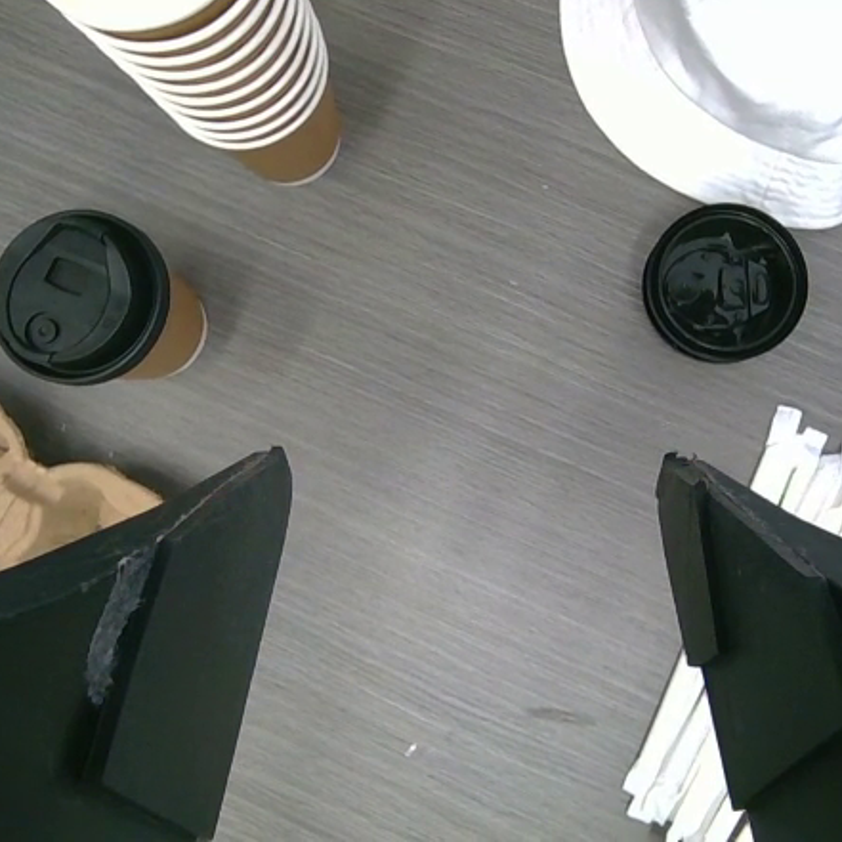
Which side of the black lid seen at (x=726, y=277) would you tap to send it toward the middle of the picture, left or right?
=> right
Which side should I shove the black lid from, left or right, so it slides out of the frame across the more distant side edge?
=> right
